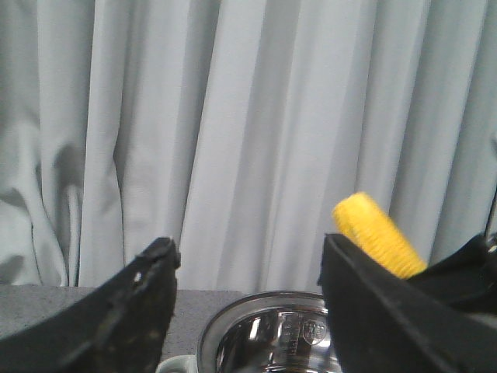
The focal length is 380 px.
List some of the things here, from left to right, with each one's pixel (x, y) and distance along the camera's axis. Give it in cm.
- gray curtain: [233, 131], 65.3 cm
- metal bowl: [284, 331], 44.9 cm

